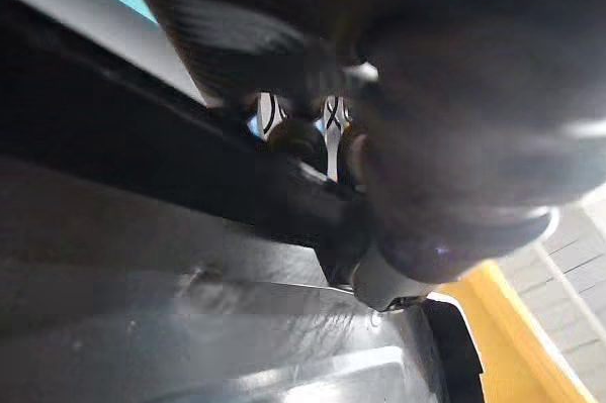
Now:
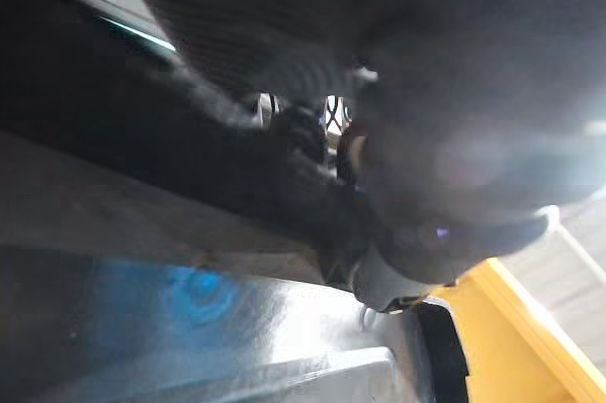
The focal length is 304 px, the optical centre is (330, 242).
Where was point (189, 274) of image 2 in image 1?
moved
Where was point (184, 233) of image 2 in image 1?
moved
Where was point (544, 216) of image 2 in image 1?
on the gripper
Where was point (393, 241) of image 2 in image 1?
on the gripper
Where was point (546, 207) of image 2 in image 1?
on the gripper
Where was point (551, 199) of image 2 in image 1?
on the gripper
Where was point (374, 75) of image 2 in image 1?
on the gripper
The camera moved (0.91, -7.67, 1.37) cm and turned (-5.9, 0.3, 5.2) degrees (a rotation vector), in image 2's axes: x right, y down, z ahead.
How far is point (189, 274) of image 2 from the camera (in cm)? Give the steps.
In image 1: it moved, so can't triangulate
Estimated depth ≈ 9.2 cm
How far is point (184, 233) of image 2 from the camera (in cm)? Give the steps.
In image 1: it moved, so can't triangulate
Estimated depth ≈ 9.9 cm
